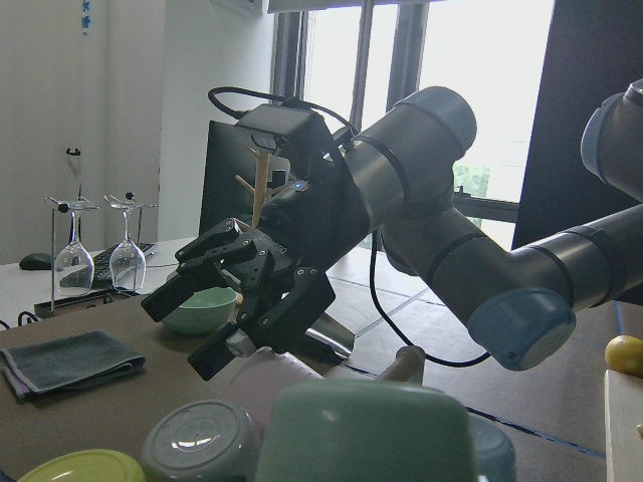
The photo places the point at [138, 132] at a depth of 2.47m.
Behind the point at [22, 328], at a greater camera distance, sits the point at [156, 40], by 1.64m.
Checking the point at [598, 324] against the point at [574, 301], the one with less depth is the point at [574, 301].
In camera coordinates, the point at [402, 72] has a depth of 2.83m.
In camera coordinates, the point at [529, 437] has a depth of 0.54m.
